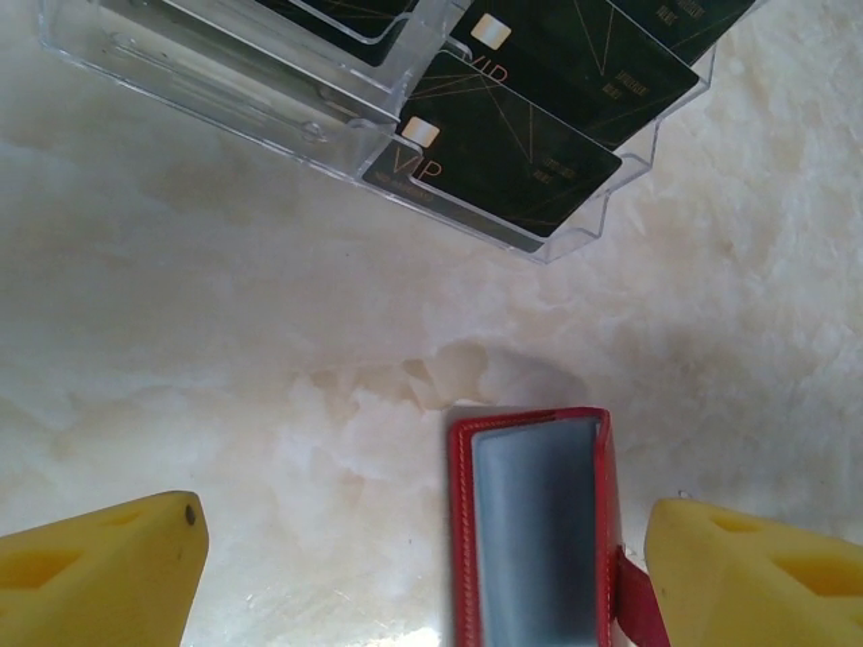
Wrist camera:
**Operator here: in the gripper camera, should I jog up or down to aim at the wallet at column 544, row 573?**
down

**Figure out the three-component gripper-frame offset to the sleeved VIP card at column 499, row 154. [centimetres] Roughly is fine. Leave out the unit. Use signs: + is right and down and forward.**
[+3, -4, +13]

**What's the remaining forward stroke to the wallet (centimetres)? Roughly is fine. Leave out the unit.**
7

**Give me the side offset to the black card at column 688, row 26, measured from the fingertips. [centimetres] Roughly is fine. Leave out the unit. Use signs: + is right.**
+9

**21 cm forward along the gripper axis — would that still leave it short of the black card at column 688, row 26?**
no

